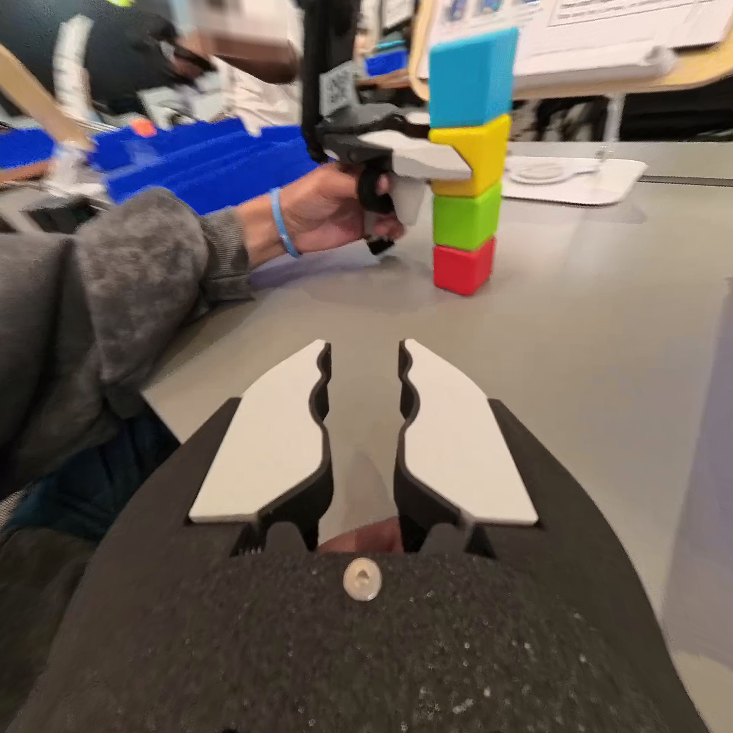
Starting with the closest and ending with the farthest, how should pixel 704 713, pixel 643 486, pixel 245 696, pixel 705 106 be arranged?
1. pixel 245 696
2. pixel 704 713
3. pixel 643 486
4. pixel 705 106

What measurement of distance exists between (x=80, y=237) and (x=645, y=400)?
433 millimetres

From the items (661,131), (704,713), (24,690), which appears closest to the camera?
(704,713)

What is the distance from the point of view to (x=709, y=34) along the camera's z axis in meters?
0.251

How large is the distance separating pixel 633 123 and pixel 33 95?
6.905 ft

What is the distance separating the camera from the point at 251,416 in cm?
8.6

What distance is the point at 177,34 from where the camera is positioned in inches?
30.77

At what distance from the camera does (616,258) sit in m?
0.293

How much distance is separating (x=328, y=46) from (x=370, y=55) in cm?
342.9

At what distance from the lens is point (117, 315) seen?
25.1cm

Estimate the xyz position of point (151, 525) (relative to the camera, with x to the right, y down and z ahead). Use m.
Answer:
(-0.042, 0.031, 0.060)

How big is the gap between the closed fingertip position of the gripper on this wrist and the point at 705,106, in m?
1.941

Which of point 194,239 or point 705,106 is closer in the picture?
point 194,239

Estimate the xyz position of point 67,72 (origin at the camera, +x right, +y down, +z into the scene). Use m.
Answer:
(-1.536, -1.509, 1.578)

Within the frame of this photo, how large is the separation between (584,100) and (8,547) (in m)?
2.624

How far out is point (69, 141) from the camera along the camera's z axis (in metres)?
0.937

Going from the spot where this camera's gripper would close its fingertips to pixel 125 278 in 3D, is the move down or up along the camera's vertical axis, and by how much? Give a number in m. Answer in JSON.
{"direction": "up", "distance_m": 0.062}

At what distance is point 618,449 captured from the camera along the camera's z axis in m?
0.171

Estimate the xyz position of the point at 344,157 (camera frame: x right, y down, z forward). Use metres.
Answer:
(-0.017, -0.166, 0.244)

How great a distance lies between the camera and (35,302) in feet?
0.780

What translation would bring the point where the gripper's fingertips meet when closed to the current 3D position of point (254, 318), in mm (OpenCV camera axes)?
(-115, -39, 174)

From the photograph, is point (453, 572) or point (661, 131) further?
point (661, 131)

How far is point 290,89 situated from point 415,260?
49.63 inches

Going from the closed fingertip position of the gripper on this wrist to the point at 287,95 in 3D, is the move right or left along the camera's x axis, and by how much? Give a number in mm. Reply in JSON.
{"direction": "left", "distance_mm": 299}

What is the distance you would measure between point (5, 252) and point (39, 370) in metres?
0.092

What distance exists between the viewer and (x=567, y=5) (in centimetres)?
29.9

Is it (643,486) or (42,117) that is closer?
(643,486)
